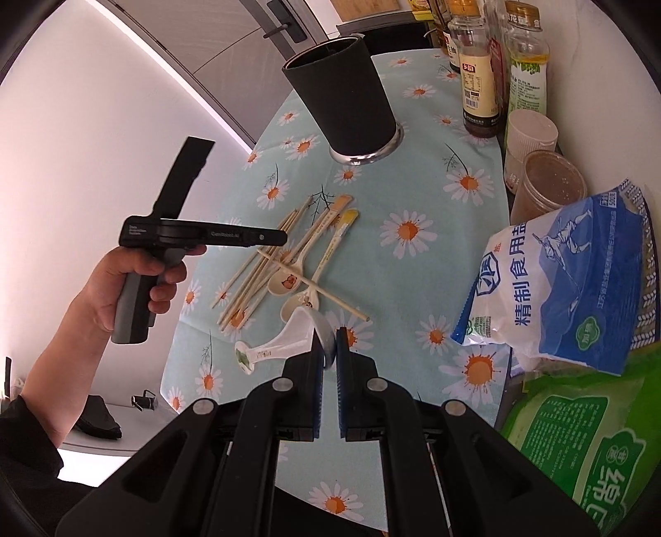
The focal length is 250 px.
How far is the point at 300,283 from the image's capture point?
0.970ft

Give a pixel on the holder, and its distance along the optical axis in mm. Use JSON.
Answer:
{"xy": [347, 103], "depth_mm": 253}

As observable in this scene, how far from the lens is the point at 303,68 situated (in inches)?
8.30

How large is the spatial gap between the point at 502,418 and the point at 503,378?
38mm

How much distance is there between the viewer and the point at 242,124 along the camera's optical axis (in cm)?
146.1

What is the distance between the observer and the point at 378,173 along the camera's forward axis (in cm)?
31.5

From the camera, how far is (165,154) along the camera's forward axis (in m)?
1.16

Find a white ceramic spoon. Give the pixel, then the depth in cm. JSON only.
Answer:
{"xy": [281, 345], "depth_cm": 17.1}

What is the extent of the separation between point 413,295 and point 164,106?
1703 millimetres

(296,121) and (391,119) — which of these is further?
(296,121)

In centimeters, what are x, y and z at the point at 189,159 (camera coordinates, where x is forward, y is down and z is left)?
(18.9, -10.5, 12.7)

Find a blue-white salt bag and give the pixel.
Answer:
[578,273]

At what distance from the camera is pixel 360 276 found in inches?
10.65

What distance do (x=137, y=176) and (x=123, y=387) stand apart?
1250 mm

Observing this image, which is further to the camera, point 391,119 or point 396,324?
point 391,119

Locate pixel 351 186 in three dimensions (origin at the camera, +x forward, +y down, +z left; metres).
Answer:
(0.327, -0.119, -0.032)

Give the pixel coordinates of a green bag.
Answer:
(587, 438)

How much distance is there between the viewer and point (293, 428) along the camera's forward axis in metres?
0.07

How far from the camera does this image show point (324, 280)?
0.29 metres

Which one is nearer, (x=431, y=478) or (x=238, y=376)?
(x=431, y=478)

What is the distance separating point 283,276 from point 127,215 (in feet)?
4.33
